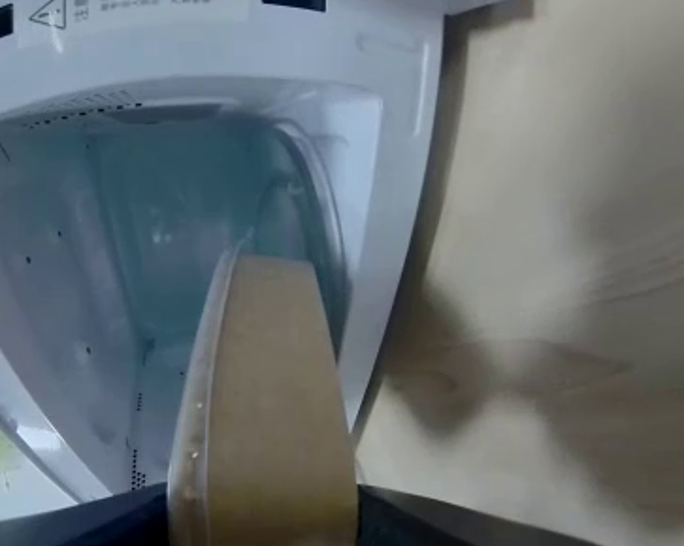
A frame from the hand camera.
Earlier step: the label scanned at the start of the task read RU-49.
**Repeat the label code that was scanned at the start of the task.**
The scanned label code was RU-49.

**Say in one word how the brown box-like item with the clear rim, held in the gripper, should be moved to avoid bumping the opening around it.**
Slowly

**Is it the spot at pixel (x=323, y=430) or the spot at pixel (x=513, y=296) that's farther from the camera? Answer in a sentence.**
The spot at pixel (x=513, y=296) is further away.

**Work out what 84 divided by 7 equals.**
84 divided by 7 equals 12.

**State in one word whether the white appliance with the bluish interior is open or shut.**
Open

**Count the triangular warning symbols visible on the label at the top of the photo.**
There is one triangular warning symbol.

